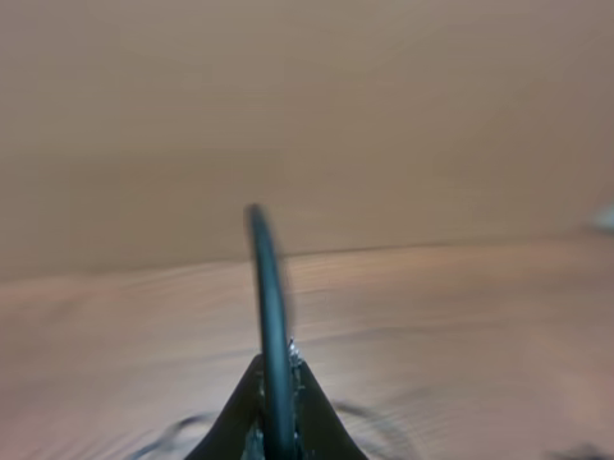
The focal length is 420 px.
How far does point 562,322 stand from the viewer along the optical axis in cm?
76.3

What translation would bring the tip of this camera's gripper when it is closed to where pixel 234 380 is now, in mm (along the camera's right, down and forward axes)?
(-96, 178, 484)

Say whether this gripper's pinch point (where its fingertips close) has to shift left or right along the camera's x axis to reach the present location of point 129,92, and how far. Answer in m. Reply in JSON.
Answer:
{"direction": "left", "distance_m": 0.185}

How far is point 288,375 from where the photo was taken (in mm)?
78

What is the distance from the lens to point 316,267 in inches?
28.83

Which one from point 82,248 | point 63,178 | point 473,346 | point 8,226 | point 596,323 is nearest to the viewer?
point 63,178

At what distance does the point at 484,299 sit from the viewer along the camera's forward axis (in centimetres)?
76.1

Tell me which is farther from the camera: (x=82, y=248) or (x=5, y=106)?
(x=82, y=248)

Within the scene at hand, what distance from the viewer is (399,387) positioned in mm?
622

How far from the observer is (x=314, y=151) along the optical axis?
559mm

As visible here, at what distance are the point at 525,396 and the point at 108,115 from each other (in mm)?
708

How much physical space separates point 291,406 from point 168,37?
1.376 ft

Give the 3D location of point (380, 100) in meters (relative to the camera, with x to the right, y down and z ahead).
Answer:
(0.090, -0.160, 0.517)

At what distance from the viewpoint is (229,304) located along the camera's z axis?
2.143 ft

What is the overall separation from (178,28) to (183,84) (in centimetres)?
6.2

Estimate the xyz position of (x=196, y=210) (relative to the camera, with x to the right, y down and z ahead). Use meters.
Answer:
(-0.162, -0.029, 0.598)

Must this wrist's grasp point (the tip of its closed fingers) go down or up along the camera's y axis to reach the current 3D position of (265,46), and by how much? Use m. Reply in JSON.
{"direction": "up", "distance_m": 0.225}

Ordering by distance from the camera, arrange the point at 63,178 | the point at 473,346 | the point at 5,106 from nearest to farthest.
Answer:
the point at 5,106, the point at 63,178, the point at 473,346

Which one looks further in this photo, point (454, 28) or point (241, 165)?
point (241, 165)

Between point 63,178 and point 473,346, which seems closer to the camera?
point 63,178

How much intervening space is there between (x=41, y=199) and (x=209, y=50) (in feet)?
1.000

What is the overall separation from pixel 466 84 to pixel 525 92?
0.093m

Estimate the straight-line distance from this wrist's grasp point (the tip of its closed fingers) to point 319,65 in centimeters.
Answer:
42.6

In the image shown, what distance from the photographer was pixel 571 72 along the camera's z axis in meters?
0.549

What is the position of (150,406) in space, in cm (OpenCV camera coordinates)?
(-20.7, 23.4, 53.4)

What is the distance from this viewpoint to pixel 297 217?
2.170 feet

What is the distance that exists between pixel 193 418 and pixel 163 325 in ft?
0.474
